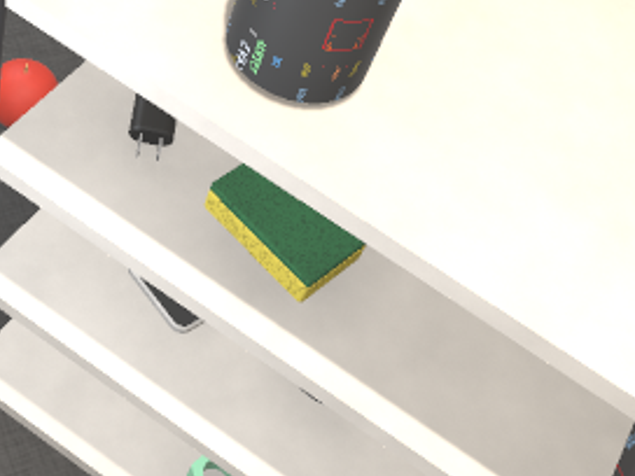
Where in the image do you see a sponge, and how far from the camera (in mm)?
(281, 232), 664 mm

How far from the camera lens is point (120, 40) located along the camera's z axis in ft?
1.813

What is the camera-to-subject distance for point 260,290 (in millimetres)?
667

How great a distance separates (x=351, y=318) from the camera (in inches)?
26.57

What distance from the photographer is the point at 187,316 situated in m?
0.801

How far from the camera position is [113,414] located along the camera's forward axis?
2.979 ft

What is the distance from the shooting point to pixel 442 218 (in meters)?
0.547
